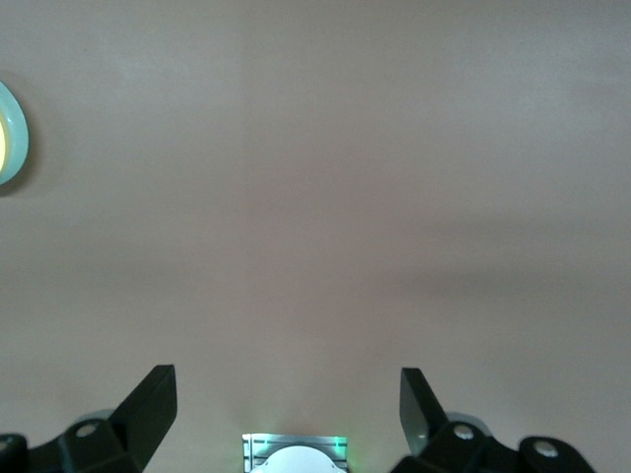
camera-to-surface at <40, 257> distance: 61.4 centimeters.
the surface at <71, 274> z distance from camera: 62.2 centimeters.
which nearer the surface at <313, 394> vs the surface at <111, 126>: The surface at <111, 126>.
